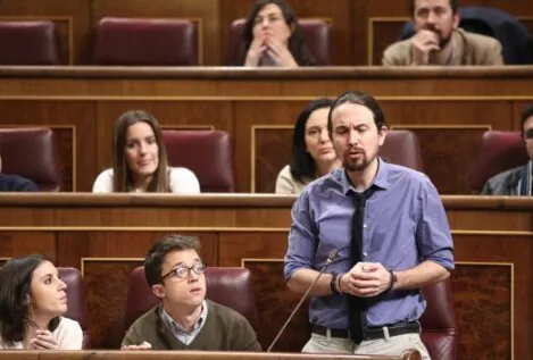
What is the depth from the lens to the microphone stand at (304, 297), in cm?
1111.4
